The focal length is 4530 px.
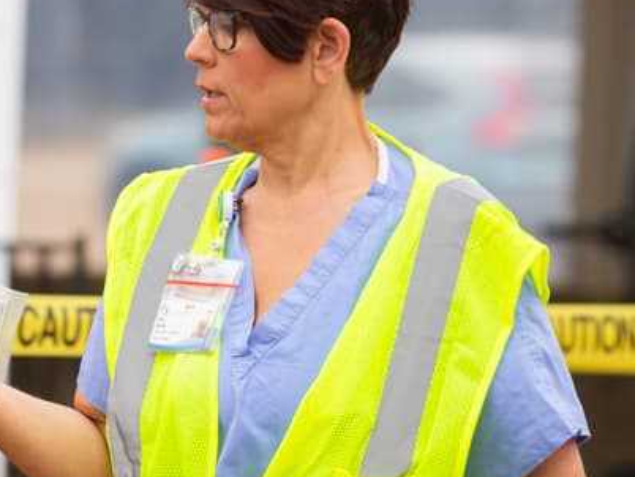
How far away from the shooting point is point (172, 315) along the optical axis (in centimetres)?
549

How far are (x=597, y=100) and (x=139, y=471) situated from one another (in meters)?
18.1

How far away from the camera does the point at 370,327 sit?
536 centimetres

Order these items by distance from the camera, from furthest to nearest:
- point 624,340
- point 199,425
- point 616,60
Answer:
point 616,60 → point 624,340 → point 199,425

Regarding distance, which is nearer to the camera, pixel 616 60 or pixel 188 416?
pixel 188 416

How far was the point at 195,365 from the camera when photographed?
538 cm

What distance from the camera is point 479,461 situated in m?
5.39

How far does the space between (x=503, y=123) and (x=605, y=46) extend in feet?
2.25

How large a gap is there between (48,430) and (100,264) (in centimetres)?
1726

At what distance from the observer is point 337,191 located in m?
5.58

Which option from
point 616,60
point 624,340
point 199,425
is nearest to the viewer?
point 199,425

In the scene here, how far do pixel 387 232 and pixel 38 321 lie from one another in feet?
13.4

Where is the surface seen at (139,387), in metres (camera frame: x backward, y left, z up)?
(-5.45, 0.21, -0.18)

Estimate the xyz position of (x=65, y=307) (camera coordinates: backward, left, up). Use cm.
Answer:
(-953, 53, -14)

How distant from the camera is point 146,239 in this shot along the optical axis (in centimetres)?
574

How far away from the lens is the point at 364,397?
5306mm

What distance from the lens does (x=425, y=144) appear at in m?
23.1

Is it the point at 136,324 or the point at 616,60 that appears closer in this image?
the point at 136,324

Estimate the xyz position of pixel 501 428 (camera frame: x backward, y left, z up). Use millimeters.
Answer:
(-5367, -218, -225)

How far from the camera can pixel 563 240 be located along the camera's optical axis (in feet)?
75.7

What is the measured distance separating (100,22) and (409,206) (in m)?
17.8

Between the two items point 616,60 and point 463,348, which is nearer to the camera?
point 463,348

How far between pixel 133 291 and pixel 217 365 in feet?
1.00
